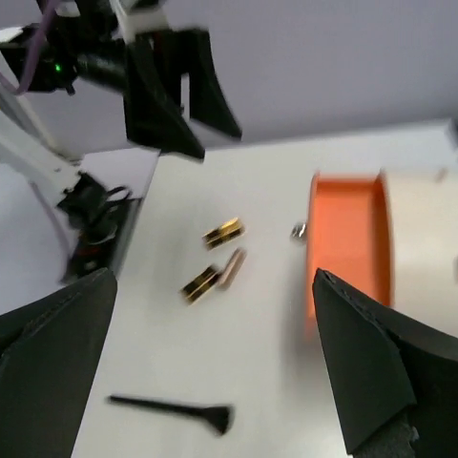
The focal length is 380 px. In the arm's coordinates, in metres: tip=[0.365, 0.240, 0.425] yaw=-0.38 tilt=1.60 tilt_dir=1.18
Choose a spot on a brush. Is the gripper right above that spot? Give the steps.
Brush: pixel (218, 417)
Where the gripper would land: below the picture
Offset right in the picture ≈ -0.094 m
Offset up in the picture ≈ 0.056 m
Picture right, in the arm's axes = (cos(yaw), sin(yaw)) = (cos(-0.38), sin(-0.38)) = (0.929, -0.371)
Picture up, in the arm's axes = (-sin(yaw), cos(yaw)) = (0.371, 0.929)
Move = offset right * picture right + offset up * picture up = -0.094 * (0.929, -0.371) + 0.056 * (0.371, 0.929) = (-0.067, 0.087) m
Target = tip + move = (0.365, 0.240) + (-0.067, 0.087) = (0.298, 0.327) m
Length of the move = sqrt((-0.067)^2 + 0.087^2) = 0.110 m
Lined up (within 0.02 m)? 0.110 >= 0.02, so no
